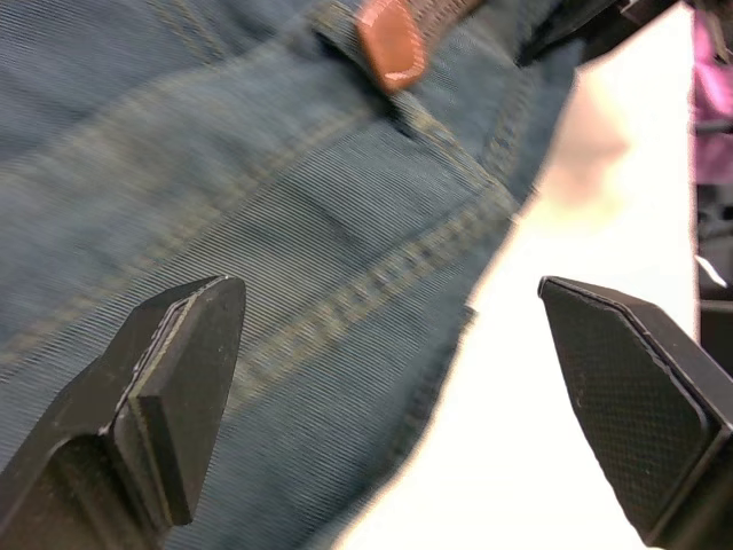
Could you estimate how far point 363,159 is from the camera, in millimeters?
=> 156 millimeters
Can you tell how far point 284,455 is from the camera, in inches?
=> 5.1 inches
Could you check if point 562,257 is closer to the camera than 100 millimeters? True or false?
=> false
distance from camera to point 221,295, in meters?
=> 0.088 meters
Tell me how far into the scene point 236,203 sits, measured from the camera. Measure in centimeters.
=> 13.9 centimeters
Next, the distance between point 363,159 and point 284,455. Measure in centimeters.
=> 9.8 centimeters
